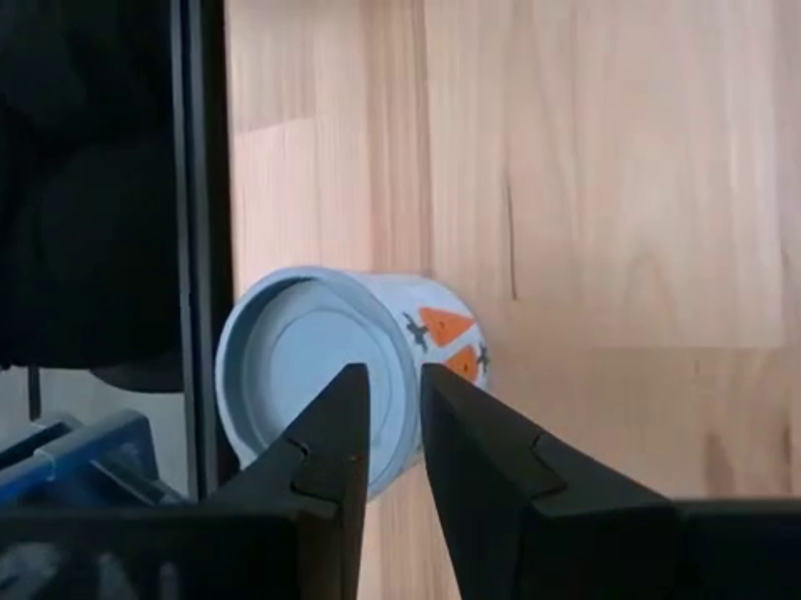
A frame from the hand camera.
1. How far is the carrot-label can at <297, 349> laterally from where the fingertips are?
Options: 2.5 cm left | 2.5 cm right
2.5 cm left
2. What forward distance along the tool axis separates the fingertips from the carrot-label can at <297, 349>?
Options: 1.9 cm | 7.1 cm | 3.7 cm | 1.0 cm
3.7 cm
